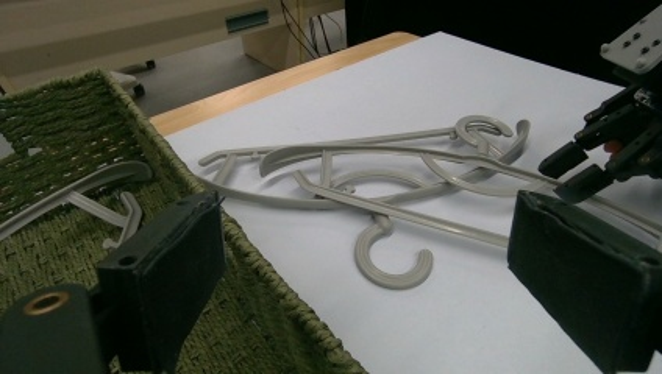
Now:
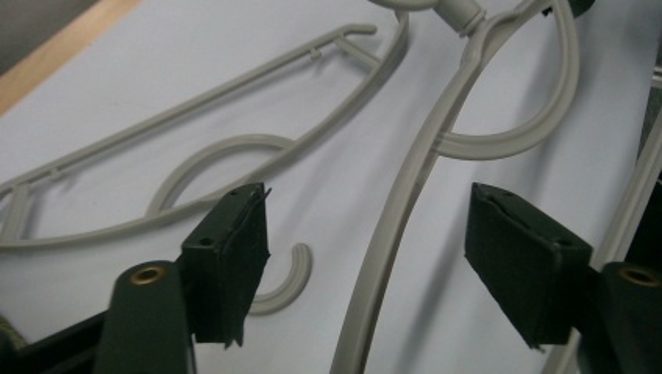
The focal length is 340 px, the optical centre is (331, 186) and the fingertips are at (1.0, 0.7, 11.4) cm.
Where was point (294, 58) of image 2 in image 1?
[437, 134]
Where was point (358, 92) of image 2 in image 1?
[484, 168]
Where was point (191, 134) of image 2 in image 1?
[350, 160]
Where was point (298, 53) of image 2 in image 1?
[441, 132]
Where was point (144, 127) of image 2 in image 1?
[320, 146]
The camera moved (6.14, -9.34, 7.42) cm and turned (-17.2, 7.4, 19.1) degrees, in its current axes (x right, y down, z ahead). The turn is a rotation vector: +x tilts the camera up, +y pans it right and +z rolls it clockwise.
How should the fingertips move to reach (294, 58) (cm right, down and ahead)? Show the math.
Match in image 1: (437, 134)
Lens distortion: small
With the camera's turn undone = (437, 134) rotated by (17.2, -7.4, -19.1) degrees = (358, -3)
Shift in x = 358 - 294 = 64 px
Pixels from centre = 358 - 331 = 27 px
Depth = (focal length · move right - pixels from centre · move ahead) / shift = (340 · 6.14 - 27 · 7.42) / 64 = (2087.6 - 200.34) / 64 = 1887.26 / 64 = 29.5 cm
Right of the camera = (x - centre x) · depth / focal length = (294 - 331) · 29.5 / 340 = -3.2 cm
Down from the camera = (y - centre y) · depth / focal length = (58 - 186) · 29.5 / 340 = -11.1 cm
From the fingertips = (right, down, depth) - fingertips = (-3.2, -11.1, 29.5) - (1.0, 0.7, 11.4) = (-4.2, -11.8, 18.1) cm
Between the fingers? no
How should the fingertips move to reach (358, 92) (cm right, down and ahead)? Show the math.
Match in image 1: (484, 168)
Lens distortion: small
With the camera's turn undone = (484, 168) rotated by (17.2, -7.4, -19.1) degrees = (413, 21)
Shift in y = 21 - 92 = -71 px
Pixels from centre = 21 - 186 = -165 px
Depth = (focal length · move down - pixels from centre · move ahead) / shift = (340 · (-9.34) - (-165) · 7.42) / (-71) = (-3175.6 - (-1224.3)) / (-71) = -1951.3 / (-71) = 27.5 cm
Right of the camera = (x - centre x) · depth / focal length = (358 - 331) · 27.5 / 340 = 2.2 cm
Down from the camera = (y - centre y) · depth / focal length = (92 - 186) · 27.5 / 340 = -7.6 cm
From the fingertips = (right, down, depth) - fingertips = (2.2, -7.6, 27.5) - (1.0, 0.7, 11.4) = (1.2, -8.3, 16.1) cm
Between the fingers? no
